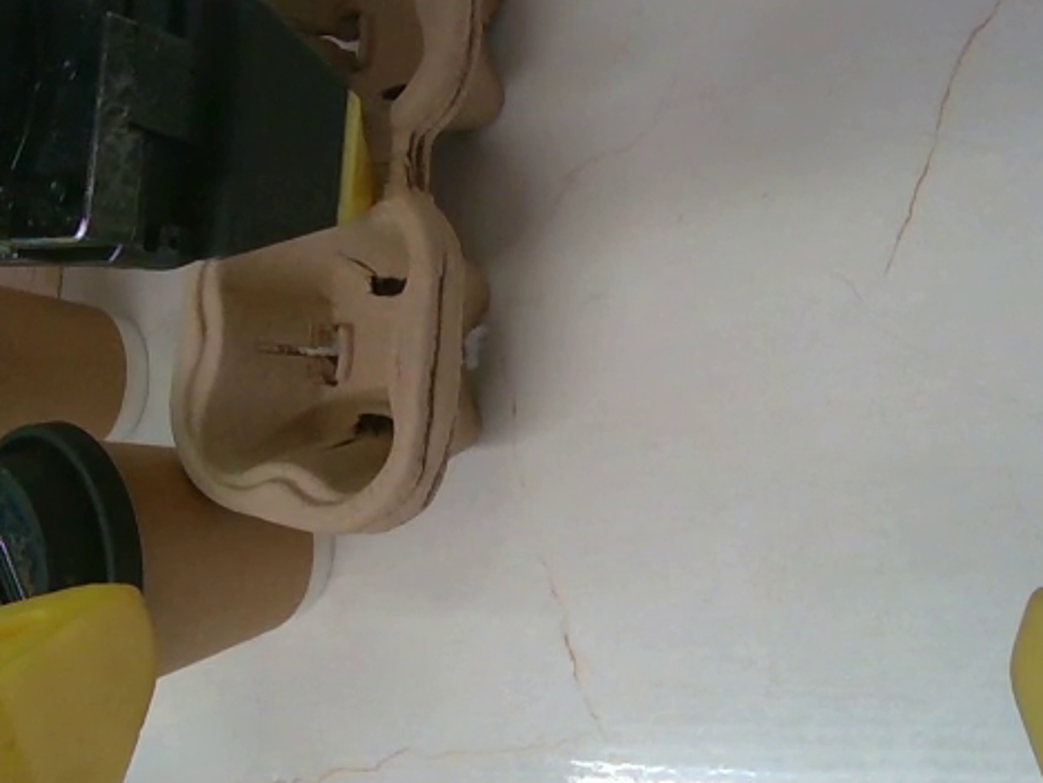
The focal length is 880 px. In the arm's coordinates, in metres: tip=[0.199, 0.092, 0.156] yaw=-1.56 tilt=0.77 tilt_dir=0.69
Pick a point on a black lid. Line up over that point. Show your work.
Black lid: at (34, 519)
Going straight down, the gripper lands at: (883, 509)
Error right in the picture: about -0.198 m
Error up in the picture: about -0.006 m
Picture right, in the arm's axes = (cos(yaw), sin(yaw)) = (cos(-1.56), sin(-1.56)) = (0.011, -1.000)
Picture up, in the arm's axes = (-sin(yaw), cos(yaw)) = (1.000, 0.011)
Move = error right * picture right + error up * picture up = -0.198 * (0.011, -1.000) + (-0.006) * (1.000, 0.011) = (-0.008, 0.198) m
Goal = tip + move = (0.199, 0.092) + (-0.008, 0.198) = (0.191, 0.290) m
Distance to move = sqrt((-0.008)^2 + 0.198^2) = 0.198 m
Lined up before the move (within 0.02 m)? 0.198 >= 0.02, so no
